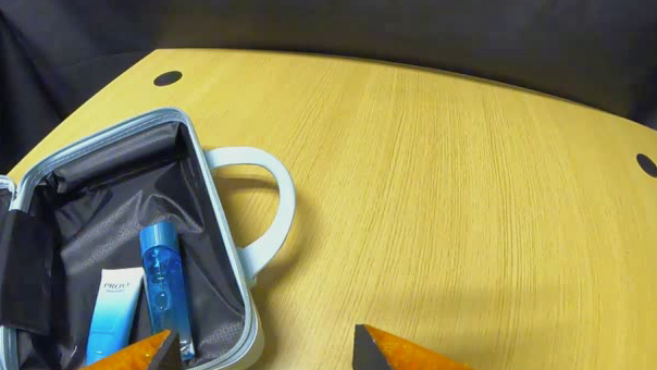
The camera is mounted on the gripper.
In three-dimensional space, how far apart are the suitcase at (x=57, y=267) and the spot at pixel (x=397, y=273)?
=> around 13.3 inches
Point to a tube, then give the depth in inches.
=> (x=113, y=312), 9.3 inches
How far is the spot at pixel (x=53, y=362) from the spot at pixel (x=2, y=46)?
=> around 39.5 inches
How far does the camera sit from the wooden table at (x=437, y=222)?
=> around 14.0 inches
